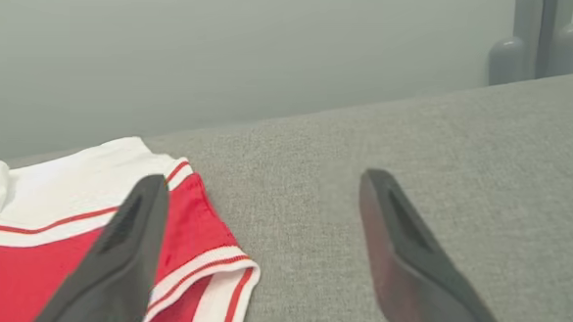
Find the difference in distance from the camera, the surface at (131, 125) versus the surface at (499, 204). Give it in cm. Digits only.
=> 40.0
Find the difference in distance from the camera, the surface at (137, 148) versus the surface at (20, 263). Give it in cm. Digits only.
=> 8.5
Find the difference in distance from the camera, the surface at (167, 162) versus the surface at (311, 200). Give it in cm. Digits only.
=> 3.9
